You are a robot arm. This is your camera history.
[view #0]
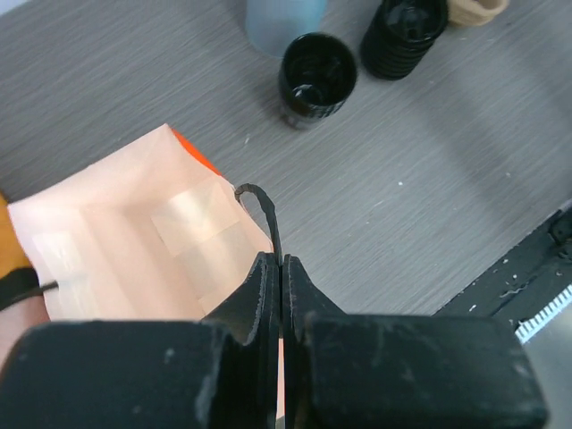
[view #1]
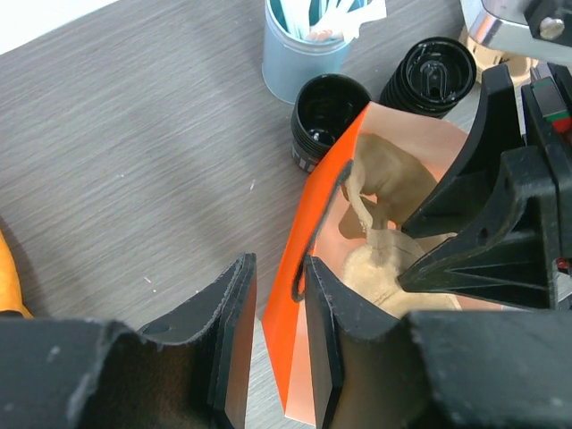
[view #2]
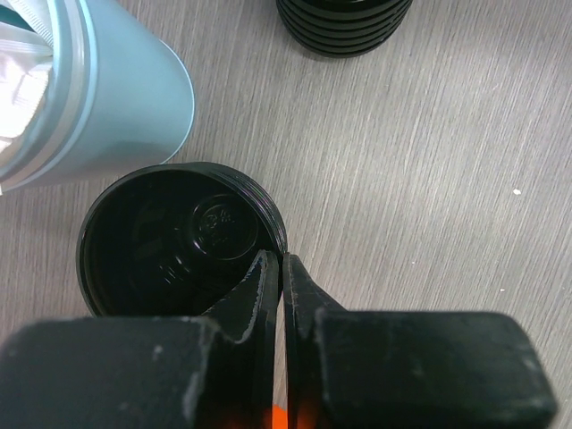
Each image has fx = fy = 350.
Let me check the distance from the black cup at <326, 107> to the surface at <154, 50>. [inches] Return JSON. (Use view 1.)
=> {"value_in": 10.8}
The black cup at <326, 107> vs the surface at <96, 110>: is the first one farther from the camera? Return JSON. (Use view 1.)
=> {"value": false}
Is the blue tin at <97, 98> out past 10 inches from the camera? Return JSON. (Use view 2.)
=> {"value": false}
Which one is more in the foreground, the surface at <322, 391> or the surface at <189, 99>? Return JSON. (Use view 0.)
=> {"value": "surface at <322, 391>"}
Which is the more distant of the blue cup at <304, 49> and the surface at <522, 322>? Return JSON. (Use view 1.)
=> {"value": "blue cup at <304, 49>"}
